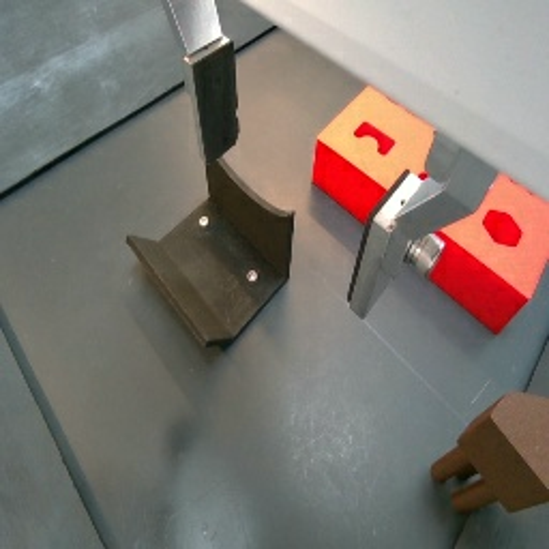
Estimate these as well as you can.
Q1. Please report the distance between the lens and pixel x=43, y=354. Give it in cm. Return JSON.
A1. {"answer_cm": 30.4}

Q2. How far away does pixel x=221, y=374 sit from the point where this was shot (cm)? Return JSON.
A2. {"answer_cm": 29.9}

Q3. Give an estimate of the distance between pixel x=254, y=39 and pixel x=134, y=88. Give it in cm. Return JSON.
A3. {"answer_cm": 21.1}

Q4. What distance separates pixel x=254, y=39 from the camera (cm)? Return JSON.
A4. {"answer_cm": 54.7}

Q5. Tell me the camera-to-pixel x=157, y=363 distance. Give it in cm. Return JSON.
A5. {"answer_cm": 30.2}

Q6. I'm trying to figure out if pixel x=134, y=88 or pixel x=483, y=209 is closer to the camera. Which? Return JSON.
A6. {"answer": "pixel x=483, y=209"}

